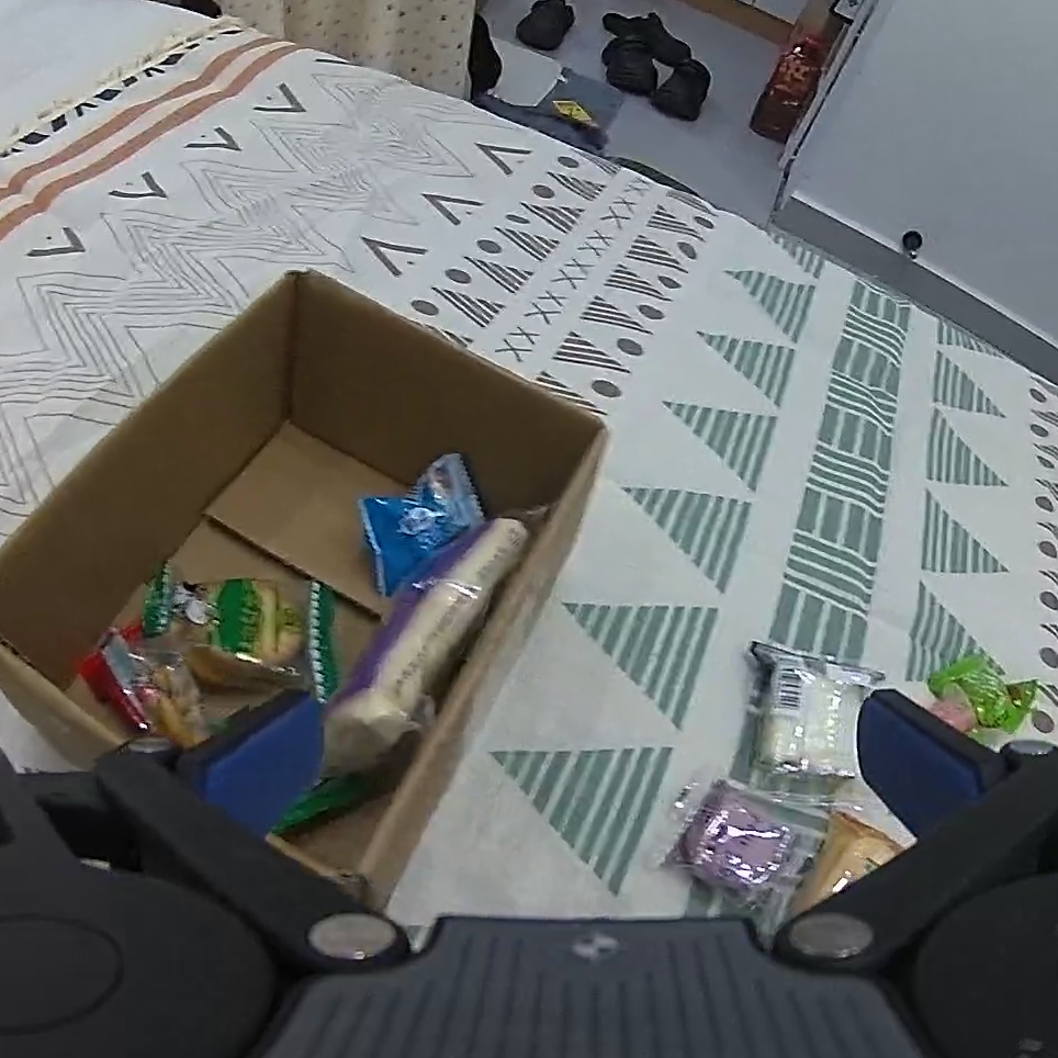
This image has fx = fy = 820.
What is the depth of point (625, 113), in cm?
167.6
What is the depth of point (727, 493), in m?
0.46
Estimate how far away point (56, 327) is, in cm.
38.6
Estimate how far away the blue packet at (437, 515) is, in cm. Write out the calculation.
True size ≈ 5.2 cm
Edge pixels: (369, 552), (477, 495)
Size in the image = √((477 - 369)² + (552 - 495)²) = 122 px
Distance from the camera = focal length · true size / size in the image = 820 · 5.2 / 122 = 35.0 cm
